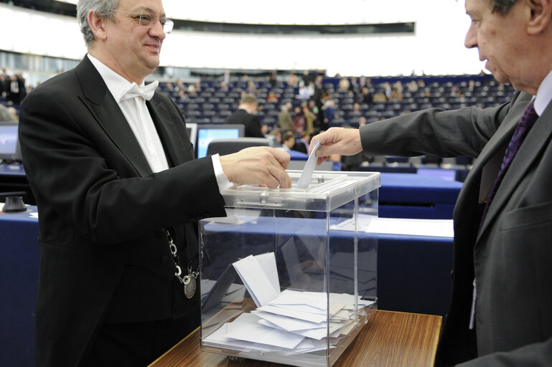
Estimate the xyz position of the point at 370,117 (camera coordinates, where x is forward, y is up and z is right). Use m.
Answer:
(13.82, 1.88, 2.67)

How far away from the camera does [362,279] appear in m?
1.17

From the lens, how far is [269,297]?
3.40 feet

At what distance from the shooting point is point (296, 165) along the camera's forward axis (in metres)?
3.09

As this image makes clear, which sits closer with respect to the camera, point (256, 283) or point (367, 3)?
point (256, 283)

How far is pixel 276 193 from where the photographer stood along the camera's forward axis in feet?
3.07

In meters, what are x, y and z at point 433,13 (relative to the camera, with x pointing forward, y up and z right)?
(20.69, 7.21, 6.68)

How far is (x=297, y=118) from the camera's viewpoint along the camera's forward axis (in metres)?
12.4

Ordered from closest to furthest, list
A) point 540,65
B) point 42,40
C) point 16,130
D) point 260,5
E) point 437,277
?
1. point 540,65
2. point 437,277
3. point 16,130
4. point 42,40
5. point 260,5

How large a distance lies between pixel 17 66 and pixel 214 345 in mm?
21041

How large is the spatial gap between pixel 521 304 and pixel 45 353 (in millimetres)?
1083

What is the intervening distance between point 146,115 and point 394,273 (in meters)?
0.89

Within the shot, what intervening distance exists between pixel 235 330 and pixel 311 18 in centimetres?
2406

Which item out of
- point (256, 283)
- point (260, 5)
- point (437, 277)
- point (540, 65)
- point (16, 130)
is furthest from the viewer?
point (260, 5)

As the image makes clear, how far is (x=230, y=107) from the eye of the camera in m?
16.2

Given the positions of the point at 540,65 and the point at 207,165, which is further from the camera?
the point at 207,165

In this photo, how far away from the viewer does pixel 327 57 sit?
76.6 feet

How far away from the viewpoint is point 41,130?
3.70 feet

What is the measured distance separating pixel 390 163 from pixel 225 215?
8387 millimetres

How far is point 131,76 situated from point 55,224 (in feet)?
1.58

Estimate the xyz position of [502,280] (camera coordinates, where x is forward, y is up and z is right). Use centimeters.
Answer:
(77, -15, 36)

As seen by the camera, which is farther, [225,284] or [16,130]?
[16,130]

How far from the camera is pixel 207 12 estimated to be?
23.5m
